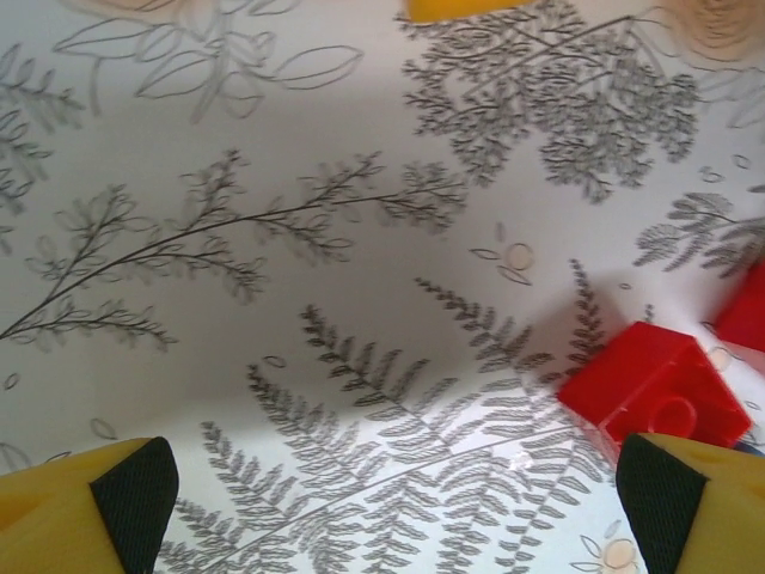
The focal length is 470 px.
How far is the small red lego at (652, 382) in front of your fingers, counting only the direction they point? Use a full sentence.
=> Along the gripper's pointing direction, the small red lego at (652, 382) lies ahead of the fingertips by 22 millimeters.
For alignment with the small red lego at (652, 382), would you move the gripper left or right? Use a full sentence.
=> The small red lego at (652, 382) lies to the gripper's right.
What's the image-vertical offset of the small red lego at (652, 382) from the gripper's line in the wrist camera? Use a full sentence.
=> In the wrist view, the vertical jog that puts the tool tip in line with the small red lego at (652, 382) is 2 millimeters up.
